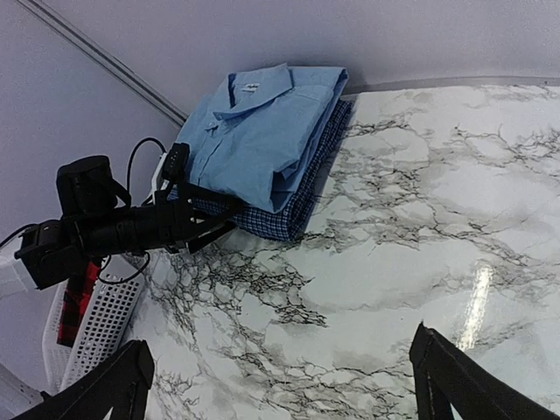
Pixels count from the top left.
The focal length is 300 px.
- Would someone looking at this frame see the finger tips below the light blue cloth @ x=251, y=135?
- yes
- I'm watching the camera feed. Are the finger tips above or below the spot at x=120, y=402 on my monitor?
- above
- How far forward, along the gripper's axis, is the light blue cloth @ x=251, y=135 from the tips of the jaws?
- 12 in
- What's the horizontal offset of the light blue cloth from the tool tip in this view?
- 1 in left
